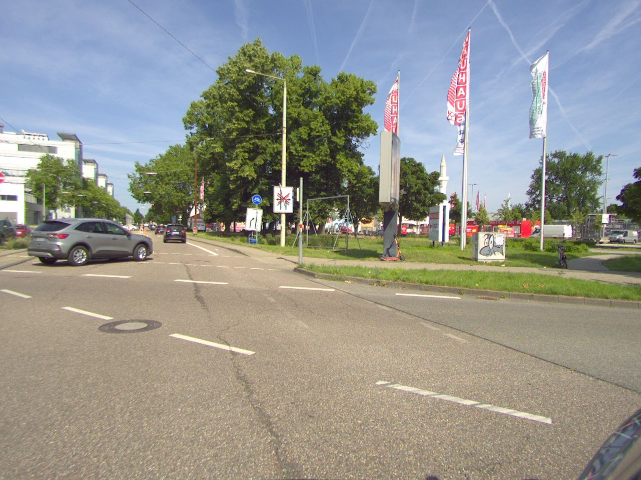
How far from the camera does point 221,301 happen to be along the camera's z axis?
7930mm

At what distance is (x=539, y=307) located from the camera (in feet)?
27.3

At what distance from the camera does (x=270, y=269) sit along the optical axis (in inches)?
570

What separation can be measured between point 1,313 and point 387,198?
43.0 ft

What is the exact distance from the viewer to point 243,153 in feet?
138

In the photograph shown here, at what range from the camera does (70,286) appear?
916 centimetres

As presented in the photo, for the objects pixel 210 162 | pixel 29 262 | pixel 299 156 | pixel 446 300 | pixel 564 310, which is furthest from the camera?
pixel 210 162

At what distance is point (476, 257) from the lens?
18.1 m

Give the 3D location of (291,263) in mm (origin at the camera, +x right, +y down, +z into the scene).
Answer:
(-1191, 941, 16440)

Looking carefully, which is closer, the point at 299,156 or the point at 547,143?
the point at 547,143

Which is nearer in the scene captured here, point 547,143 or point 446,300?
point 446,300

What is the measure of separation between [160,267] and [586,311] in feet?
39.9

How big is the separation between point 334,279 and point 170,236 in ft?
79.1

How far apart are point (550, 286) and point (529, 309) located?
2.33 m

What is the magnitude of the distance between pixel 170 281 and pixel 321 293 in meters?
4.09

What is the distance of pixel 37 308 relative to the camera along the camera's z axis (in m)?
6.77

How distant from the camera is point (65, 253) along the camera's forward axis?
1312cm

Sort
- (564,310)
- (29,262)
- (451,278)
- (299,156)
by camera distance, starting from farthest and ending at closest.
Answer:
1. (299,156)
2. (29,262)
3. (451,278)
4. (564,310)

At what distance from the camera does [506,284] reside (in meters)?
10.1

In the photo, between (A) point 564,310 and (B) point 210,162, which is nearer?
(A) point 564,310

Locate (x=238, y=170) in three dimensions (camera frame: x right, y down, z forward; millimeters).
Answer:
(-8778, -7165, 42182)

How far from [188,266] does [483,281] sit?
32.4 ft

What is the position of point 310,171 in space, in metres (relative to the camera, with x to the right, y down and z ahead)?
(-1.13, -7.57, 45.46)
